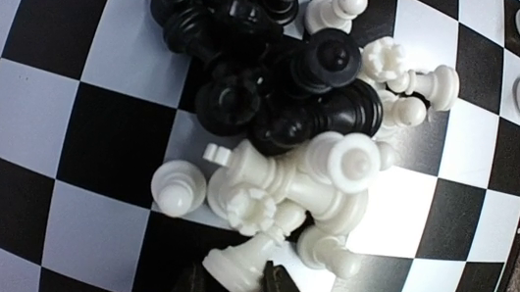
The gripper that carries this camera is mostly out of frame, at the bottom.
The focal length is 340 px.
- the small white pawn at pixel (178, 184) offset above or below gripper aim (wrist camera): up: 4 cm
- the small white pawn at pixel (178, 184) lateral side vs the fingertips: left
